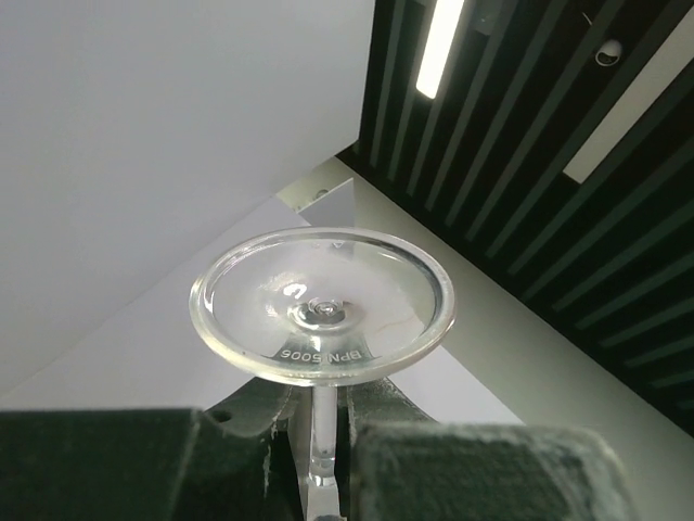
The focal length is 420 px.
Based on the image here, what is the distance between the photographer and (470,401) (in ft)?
2.704

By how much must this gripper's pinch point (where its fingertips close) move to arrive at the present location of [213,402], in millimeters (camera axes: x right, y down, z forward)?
(-249, 229, 625)

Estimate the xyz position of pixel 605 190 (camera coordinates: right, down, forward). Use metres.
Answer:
(0.988, -0.287, 1.631)

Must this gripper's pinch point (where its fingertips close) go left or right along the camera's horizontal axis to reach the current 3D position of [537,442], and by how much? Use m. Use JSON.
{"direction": "right", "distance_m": 0.022}

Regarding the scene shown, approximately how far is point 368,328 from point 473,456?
0.252 feet

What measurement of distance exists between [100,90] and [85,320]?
447mm

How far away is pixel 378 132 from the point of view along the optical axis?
235.3 centimetres

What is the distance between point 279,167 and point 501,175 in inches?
52.52

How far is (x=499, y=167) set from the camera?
1931mm

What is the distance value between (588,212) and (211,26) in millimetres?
1660

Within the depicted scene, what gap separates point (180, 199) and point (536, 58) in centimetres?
135.2

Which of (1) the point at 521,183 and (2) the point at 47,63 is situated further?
(1) the point at 521,183

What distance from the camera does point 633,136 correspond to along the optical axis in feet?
4.643

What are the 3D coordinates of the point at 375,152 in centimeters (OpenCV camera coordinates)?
(13.6, -65.5, 247.9)

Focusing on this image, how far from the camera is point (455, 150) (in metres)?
2.031

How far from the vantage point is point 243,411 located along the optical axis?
0.075 m

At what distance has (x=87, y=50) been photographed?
0.489 m

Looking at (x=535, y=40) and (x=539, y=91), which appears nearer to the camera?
(x=535, y=40)

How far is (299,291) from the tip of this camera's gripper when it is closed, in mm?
33

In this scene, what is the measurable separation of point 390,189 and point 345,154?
39.3 centimetres

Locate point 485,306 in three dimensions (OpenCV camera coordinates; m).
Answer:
(0.731, 0.233, 2.322)

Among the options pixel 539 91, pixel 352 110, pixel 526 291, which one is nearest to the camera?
pixel 352 110

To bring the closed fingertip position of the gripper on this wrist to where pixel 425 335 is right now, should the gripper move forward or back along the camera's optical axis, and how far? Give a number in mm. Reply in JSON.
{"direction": "back", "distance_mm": 46}

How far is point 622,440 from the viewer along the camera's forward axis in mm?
2020

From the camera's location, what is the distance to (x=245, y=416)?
7.3 centimetres

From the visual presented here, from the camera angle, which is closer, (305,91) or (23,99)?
(23,99)

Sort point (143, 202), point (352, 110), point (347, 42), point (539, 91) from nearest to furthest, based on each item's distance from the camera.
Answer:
point (143, 202) → point (347, 42) → point (352, 110) → point (539, 91)
